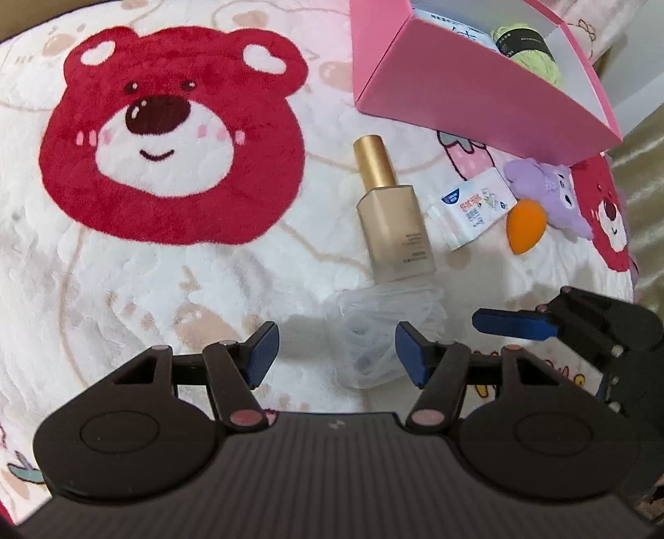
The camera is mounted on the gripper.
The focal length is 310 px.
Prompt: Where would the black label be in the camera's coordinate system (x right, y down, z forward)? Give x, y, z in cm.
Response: (21.4, -25.8, 25.9)

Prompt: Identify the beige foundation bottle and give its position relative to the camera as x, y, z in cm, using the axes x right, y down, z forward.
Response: (3.6, -2.6, 19.7)

